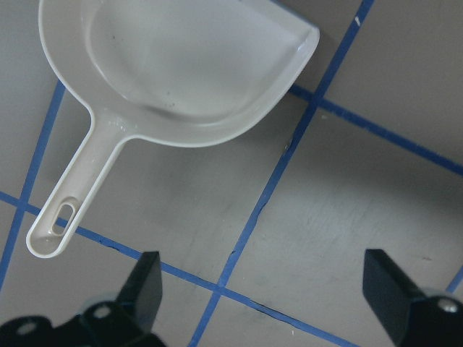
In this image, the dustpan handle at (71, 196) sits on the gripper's left.
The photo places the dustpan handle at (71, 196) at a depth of 28 cm.
